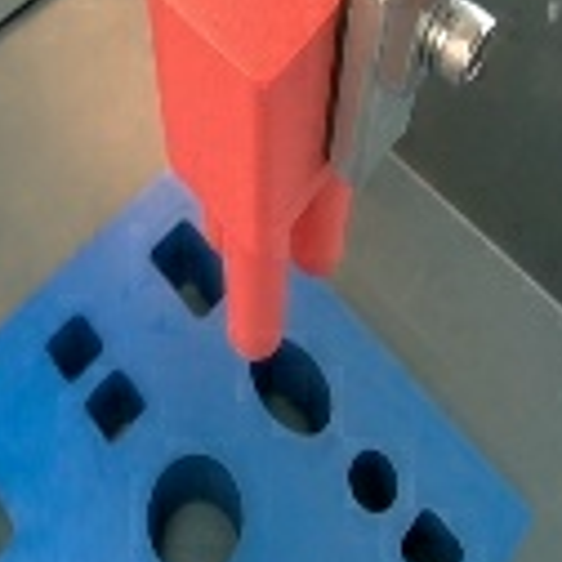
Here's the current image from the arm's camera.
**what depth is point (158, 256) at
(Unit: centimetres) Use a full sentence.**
From where the picture was taken, point (158, 256) is about 37.4 centimetres away.

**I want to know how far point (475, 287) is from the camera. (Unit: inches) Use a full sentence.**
Point (475, 287) has a depth from the camera of 16.9 inches.

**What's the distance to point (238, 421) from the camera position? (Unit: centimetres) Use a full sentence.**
Along the camera's viewing axis, point (238, 421) is 33.2 centimetres out.

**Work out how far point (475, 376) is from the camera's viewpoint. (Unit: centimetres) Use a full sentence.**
Point (475, 376) appears at a camera distance of 40.6 centimetres.

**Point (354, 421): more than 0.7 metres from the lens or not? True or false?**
False

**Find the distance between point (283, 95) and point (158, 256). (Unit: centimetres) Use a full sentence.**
Point (283, 95) and point (158, 256) sit about 27.4 centimetres from each other.

